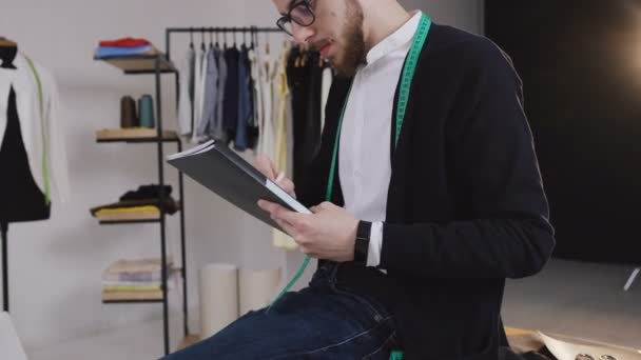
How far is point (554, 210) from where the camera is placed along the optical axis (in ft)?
16.8

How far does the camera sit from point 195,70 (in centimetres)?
335

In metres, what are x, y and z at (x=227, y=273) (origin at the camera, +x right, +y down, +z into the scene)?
(-0.49, 0.49, 3.21)

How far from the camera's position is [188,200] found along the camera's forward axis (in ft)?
13.0

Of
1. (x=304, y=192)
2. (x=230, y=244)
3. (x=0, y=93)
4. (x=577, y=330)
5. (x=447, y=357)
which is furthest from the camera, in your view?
(x=230, y=244)

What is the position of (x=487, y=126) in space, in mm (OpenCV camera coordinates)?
(240, -76, 877)

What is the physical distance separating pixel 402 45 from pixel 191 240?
10.3ft

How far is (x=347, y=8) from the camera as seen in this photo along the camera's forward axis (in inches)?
43.1

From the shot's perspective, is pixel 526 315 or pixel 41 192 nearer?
pixel 41 192

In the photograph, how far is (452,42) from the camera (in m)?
0.98

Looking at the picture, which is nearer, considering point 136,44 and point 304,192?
point 304,192

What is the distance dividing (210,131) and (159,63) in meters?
0.53

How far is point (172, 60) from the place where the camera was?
12.6 feet

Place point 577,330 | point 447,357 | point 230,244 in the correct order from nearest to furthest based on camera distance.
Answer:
point 447,357, point 577,330, point 230,244

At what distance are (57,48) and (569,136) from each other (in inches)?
150

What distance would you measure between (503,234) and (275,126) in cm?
256

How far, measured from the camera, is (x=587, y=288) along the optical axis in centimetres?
444

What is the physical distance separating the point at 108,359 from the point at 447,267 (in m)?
2.62

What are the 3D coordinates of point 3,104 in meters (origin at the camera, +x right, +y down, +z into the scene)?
(-1.32, -0.31, 2.55)

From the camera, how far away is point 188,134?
338cm

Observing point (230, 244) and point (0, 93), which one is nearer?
point (0, 93)

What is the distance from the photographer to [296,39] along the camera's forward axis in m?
1.14

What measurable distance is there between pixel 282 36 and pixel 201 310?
171 centimetres
